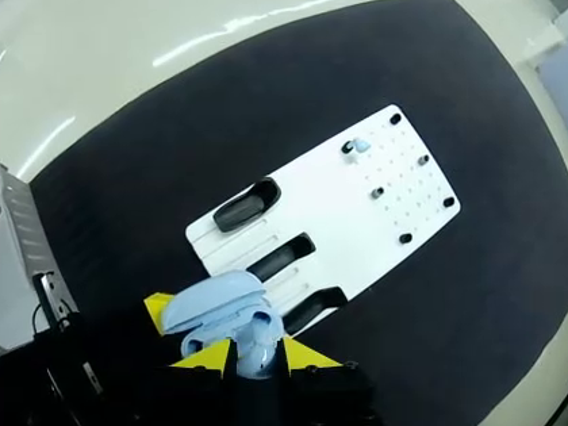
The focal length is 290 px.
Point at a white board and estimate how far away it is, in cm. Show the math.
Position in the image: (356, 227)
Opposite edges: (289, 162), (364, 289)
Span in pixels = √((364 - 289)² + (289 - 162)²) = 147 px
Physical span ≈ 15.9 cm
Depth = focal length · physical span / span in pixels = 290 · 15.9 / 147 = 31.4 cm
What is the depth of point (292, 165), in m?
0.30
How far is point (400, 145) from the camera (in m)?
0.30
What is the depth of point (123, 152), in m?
0.30
